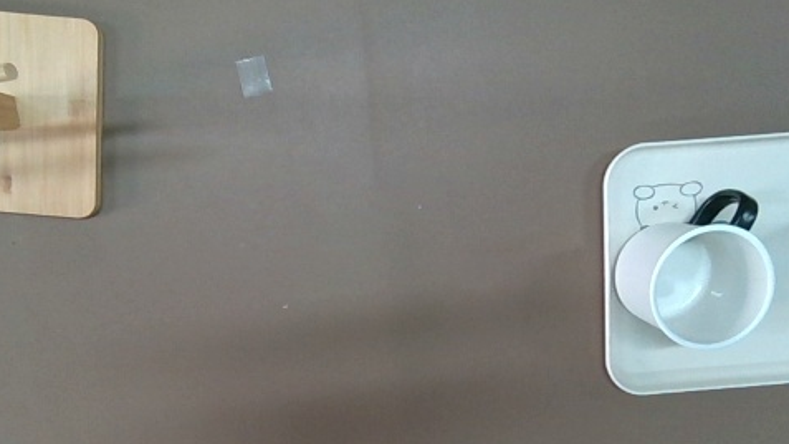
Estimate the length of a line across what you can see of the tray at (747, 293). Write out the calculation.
Actual size ≈ 22.1 cm
Edges: (736, 138), (754, 384)
Size in pixels = √((754 − 736)² + (384 − 138)²) = 247 px
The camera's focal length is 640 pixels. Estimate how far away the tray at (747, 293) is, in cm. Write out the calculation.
Depth = focal length × actual size ÷ size in pixels = 640 × 22.1 ÷ 247 = 57.3 cm
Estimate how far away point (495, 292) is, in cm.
56.2
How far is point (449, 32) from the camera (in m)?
0.525
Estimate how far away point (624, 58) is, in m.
0.530
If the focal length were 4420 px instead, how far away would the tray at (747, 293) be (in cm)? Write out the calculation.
Depth = focal length × actual size ÷ size in pixels = 4420 × 22.1 ÷ 247 = 395.5 cm
